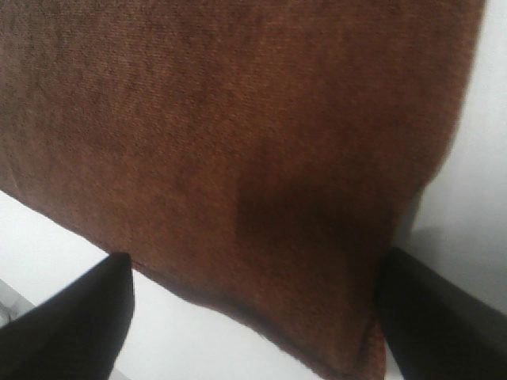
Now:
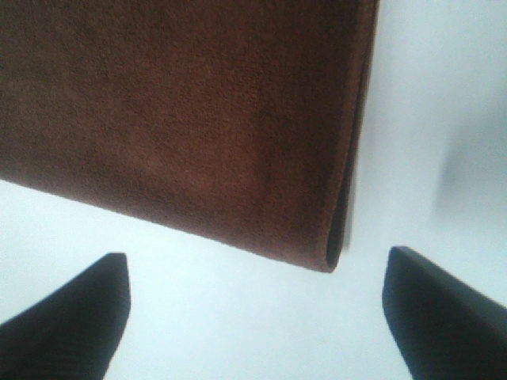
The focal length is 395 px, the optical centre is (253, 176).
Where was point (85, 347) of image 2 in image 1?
on the gripper
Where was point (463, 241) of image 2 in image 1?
out of view
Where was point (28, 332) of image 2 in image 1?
on the gripper
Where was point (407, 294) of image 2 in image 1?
on the gripper
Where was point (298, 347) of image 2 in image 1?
out of view
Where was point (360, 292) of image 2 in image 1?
out of view
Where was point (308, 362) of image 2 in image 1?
out of view
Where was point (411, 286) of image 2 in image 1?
on the gripper
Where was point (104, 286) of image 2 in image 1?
on the gripper
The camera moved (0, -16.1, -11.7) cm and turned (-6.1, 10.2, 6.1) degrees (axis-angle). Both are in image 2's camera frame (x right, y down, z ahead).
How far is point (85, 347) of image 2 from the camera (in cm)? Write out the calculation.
Same point in image 1: it moves with the camera, so can't triangulate
Depth ≈ 9.2 cm
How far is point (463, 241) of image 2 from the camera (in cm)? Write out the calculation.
Same point in image 1: out of view, so can't triangulate
Depth ≈ 15.5 cm
